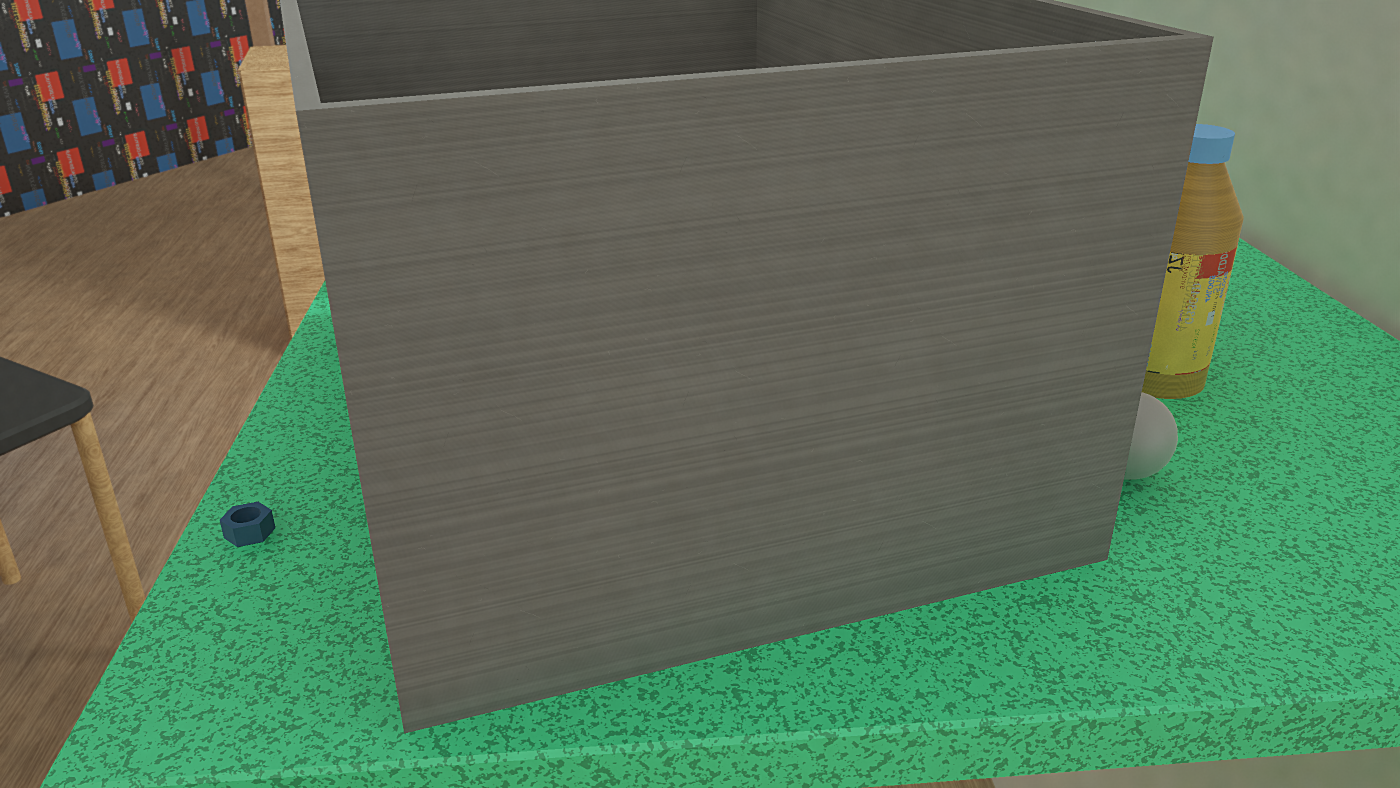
Prompt: If you stretched a string from the surface at column 386, row 529 straight to the nut at column 247, row 524, how long would it be in mm? Roughly is fine.
Response: 170

Prompt: What is the depth value of the surface at column 885, row 419 in mm? Roughly is fine.
Response: 404

Prompt: Which one is less deep in the scene, the surface at column 76, row 357 or the nut at column 247, row 524?
Response: nut at column 247, row 524

